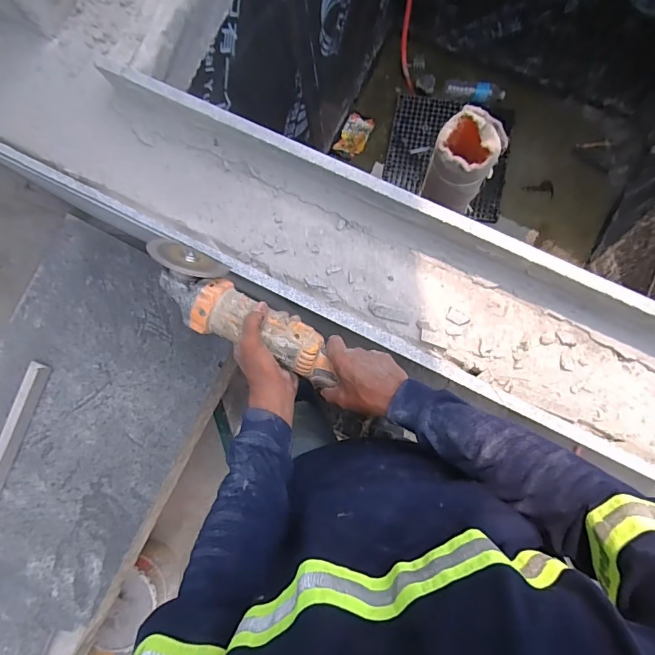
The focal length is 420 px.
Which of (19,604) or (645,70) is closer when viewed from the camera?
(19,604)

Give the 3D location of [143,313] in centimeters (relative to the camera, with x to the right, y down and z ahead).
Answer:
(-41.0, -3.2, 93.1)

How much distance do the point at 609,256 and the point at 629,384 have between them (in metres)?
1.132

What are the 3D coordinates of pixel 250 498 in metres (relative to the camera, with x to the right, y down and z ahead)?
(-0.079, 0.175, 0.428)

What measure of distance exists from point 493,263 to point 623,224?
1289 mm

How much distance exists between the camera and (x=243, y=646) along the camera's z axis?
27.2cm

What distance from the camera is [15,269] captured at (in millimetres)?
927

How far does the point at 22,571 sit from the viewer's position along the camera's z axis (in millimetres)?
909

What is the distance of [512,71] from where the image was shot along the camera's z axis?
1639 mm

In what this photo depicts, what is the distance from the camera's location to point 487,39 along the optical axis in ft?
5.191

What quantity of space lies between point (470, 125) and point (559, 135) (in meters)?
1.380

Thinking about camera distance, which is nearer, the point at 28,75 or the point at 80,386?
the point at 28,75

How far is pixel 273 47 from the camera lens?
3.364ft

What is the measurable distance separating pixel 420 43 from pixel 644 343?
160.3 centimetres

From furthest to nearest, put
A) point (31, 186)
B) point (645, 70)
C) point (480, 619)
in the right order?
point (645, 70)
point (31, 186)
point (480, 619)

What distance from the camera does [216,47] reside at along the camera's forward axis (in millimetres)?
838

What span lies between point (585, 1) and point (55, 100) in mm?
1524

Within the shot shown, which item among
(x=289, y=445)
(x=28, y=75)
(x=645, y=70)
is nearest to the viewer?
(x=289, y=445)

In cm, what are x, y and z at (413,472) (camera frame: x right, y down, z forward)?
(9.6, 16.1, 46.5)

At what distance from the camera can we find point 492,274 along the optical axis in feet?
2.038

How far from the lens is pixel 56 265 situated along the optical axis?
95.4cm

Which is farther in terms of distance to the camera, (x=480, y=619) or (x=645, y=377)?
(x=645, y=377)

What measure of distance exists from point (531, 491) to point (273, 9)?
3.577ft
